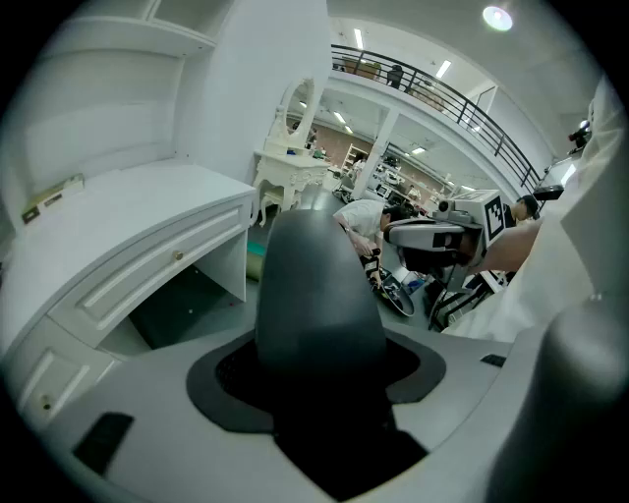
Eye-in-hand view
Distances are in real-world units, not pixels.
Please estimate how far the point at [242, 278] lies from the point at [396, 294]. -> ~1.30 m
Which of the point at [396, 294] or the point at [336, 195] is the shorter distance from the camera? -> the point at [396, 294]
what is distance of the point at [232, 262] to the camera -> ~0.70 m
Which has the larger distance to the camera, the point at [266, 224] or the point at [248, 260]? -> the point at [266, 224]
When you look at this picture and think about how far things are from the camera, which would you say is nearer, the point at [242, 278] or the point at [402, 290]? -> the point at [242, 278]
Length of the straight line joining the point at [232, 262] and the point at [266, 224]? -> ~0.89 m
